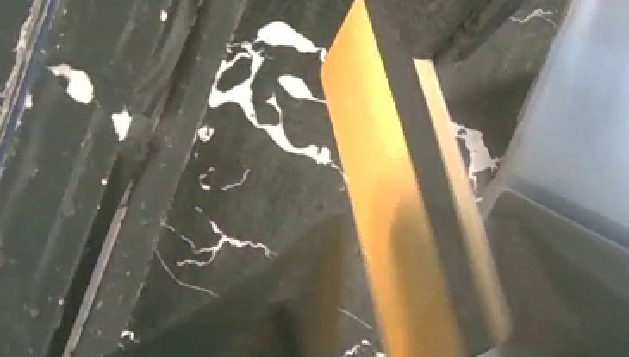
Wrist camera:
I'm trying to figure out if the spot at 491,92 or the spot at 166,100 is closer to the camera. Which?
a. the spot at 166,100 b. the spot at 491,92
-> b
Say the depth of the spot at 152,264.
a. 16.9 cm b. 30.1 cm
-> b
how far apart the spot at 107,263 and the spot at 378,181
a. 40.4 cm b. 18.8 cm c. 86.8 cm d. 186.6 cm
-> b
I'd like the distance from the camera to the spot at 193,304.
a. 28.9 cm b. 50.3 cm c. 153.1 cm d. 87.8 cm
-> a
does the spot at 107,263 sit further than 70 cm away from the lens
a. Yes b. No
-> b
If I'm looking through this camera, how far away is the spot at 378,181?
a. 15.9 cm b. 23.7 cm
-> a
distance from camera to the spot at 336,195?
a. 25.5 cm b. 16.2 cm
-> a
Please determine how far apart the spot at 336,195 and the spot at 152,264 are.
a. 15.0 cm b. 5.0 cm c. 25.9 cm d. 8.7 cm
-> d
